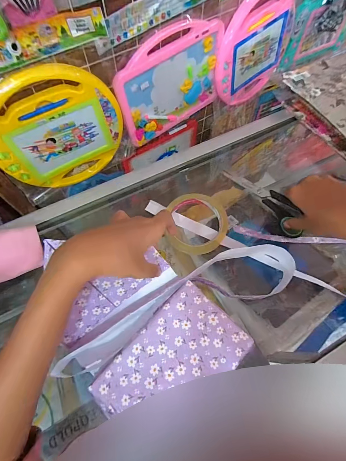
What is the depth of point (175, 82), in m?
0.601
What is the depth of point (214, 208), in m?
0.349
